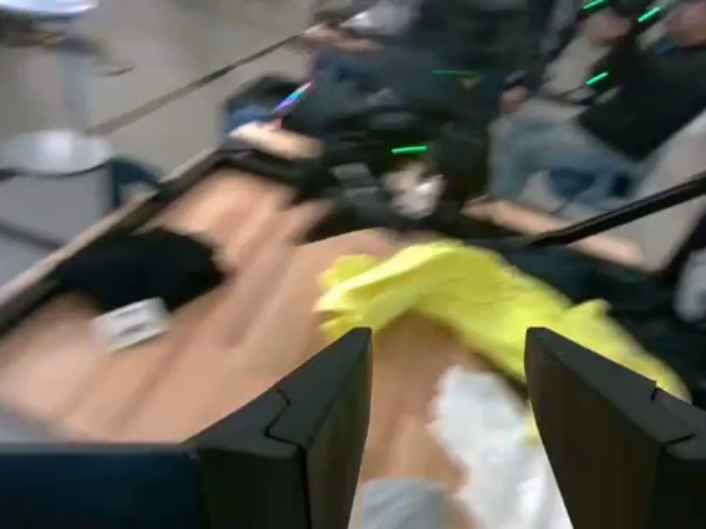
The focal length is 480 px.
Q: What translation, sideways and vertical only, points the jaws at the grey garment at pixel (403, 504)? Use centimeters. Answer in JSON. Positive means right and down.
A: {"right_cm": -1.9, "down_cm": 27.3}
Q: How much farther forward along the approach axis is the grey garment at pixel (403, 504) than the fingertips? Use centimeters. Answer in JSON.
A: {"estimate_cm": 21.7}
